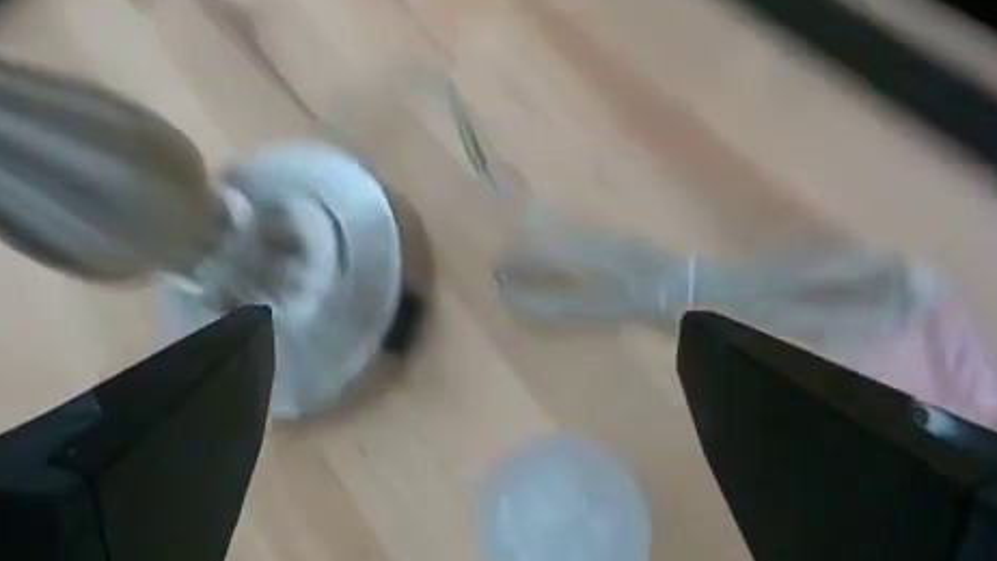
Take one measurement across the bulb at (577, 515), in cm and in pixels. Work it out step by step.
Actual span ≈ 6.4 cm
Endpoints: (477, 515), (648, 515)
Span in the image = 648 − 477 = 171 px
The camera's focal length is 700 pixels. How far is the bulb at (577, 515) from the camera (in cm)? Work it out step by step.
Depth = focal length × actual span ÷ span in the image = 700 × 6.4 ÷ 171 = 26.2 cm
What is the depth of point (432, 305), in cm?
31.2
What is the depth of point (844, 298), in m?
0.249
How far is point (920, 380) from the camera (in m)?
0.233
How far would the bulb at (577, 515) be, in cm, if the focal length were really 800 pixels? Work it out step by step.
Depth = focal length × actual span ÷ span in the image = 800 × 6.4 ÷ 171 = 29.9 cm
